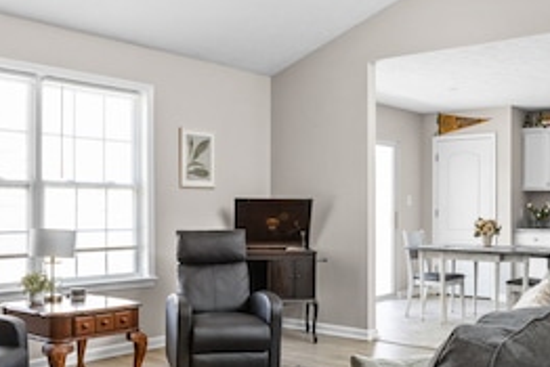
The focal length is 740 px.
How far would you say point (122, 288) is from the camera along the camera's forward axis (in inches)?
227

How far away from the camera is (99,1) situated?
5.15 meters

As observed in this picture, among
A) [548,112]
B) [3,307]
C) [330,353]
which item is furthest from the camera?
[548,112]

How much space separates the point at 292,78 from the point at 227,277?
2297mm

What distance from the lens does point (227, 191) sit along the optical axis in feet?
21.7

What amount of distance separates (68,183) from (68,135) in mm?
358

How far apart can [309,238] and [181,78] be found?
1.78 metres

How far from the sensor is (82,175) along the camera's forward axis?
5620mm

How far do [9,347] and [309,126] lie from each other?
3.58m

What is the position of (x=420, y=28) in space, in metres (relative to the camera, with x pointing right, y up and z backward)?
(1.19, 1.26, -6.02)

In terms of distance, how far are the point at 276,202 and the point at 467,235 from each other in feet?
12.1

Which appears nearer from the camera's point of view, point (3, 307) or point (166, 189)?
point (3, 307)

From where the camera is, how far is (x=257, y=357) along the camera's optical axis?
479 cm

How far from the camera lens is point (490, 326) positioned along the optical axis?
1766 mm

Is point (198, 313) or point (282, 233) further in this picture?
point (282, 233)

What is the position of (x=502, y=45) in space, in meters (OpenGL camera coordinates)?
(1.77, 1.07, -5.71)

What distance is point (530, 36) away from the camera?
5397mm

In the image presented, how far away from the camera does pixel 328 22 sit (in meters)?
6.25

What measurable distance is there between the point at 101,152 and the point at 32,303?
159 cm

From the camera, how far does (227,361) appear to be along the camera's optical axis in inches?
186

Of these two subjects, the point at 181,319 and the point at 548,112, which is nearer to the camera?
the point at 181,319

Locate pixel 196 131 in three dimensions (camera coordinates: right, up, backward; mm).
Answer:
(-668, 444, -6349)

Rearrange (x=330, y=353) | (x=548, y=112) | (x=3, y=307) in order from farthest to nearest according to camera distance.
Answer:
1. (x=548, y=112)
2. (x=330, y=353)
3. (x=3, y=307)
